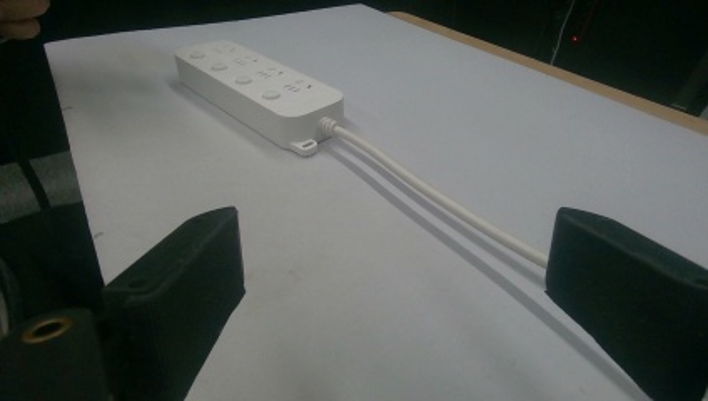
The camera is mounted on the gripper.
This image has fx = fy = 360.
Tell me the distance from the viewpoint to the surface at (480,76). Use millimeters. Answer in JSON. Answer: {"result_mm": 442}
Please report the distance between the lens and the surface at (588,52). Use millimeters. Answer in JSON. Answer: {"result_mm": 1449}
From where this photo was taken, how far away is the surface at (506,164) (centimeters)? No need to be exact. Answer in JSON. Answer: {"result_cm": 30}
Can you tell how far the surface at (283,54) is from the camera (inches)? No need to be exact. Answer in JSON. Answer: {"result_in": 18}
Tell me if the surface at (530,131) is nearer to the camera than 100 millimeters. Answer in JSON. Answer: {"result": false}
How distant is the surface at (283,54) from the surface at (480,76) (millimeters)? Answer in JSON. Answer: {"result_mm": 249}
